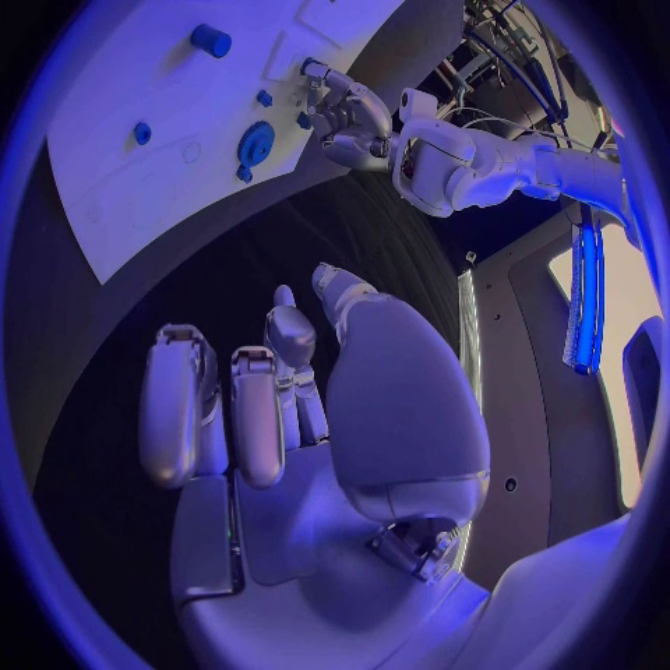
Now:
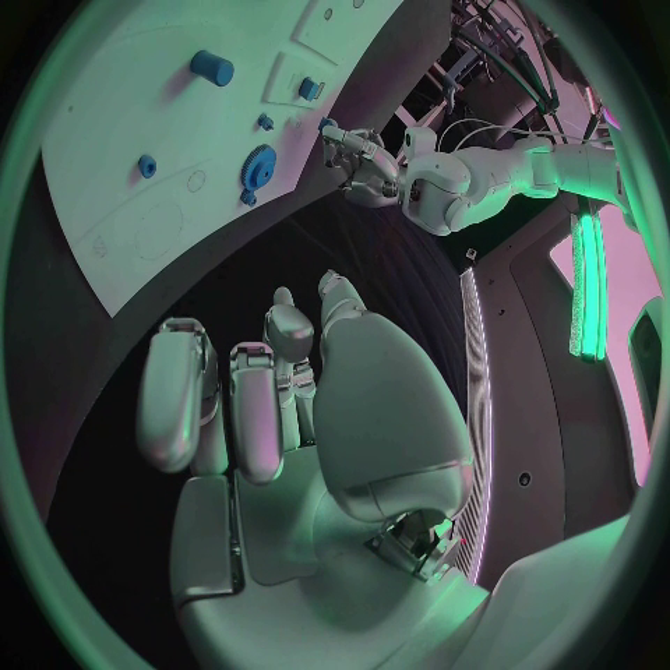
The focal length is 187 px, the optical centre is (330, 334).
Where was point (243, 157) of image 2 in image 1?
[240, 131]
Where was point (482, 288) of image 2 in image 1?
[479, 291]
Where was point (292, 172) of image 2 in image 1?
[291, 152]
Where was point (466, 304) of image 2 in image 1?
[463, 306]
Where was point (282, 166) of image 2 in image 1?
[281, 145]
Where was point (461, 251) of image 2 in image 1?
[461, 253]
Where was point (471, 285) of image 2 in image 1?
[468, 287]
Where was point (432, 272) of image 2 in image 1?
[430, 271]
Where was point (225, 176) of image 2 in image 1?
[221, 150]
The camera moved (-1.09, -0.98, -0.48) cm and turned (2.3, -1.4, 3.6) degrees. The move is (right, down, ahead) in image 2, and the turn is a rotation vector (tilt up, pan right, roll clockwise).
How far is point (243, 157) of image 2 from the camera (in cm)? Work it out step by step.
Same point in image 1: (240, 131)
Lens distortion: too large to triangulate
Estimated depth ≈ 18.9 cm
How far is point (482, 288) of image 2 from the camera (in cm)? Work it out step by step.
Same point in image 1: (479, 291)
Lens distortion: too large to triangulate
Estimated depth ≈ 211.0 cm
